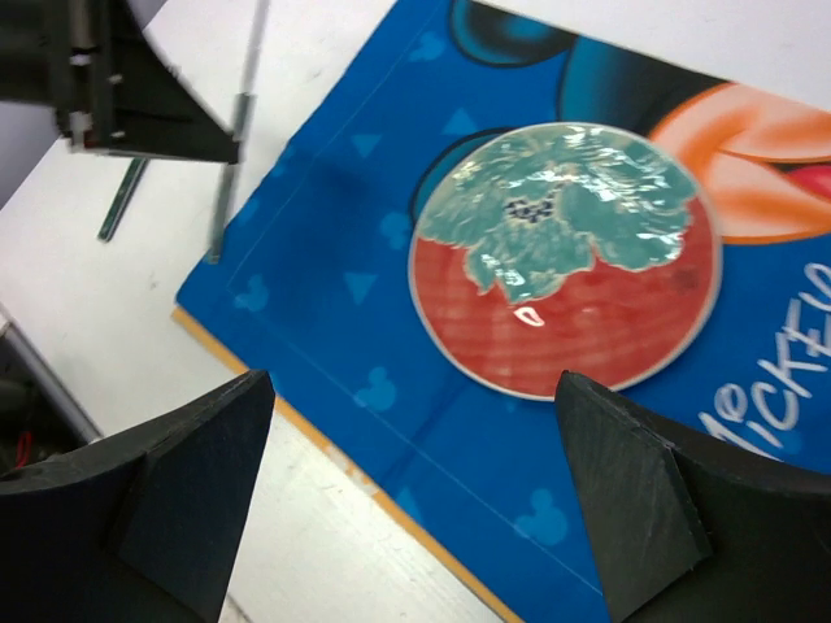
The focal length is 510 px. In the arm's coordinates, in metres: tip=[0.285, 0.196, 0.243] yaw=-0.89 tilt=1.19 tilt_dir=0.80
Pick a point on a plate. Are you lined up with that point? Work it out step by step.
Plate: at (566, 245)
Where the gripper would land if it went straight down: (512, 438)
Offset right in the picture: about 0.049 m
Offset up in the picture: about 0.140 m
Picture right, in the arm's axes = (cos(yaw), sin(yaw)) = (cos(-0.89), sin(-0.89)) = (0.629, -0.777)
Picture up, in the arm's axes = (-sin(yaw), cos(yaw)) = (0.777, 0.629)
Move = offset right * picture right + offset up * picture up = 0.049 * (0.629, -0.777) + 0.140 * (0.777, 0.629) = (0.140, 0.050) m
Goal = tip + move = (0.285, 0.196) + (0.140, 0.050) = (0.425, 0.246) m
Distance to move = sqrt(0.140^2 + 0.050^2) = 0.149 m
Lined up (within 0.02 m)? 0.149 >= 0.02, so no
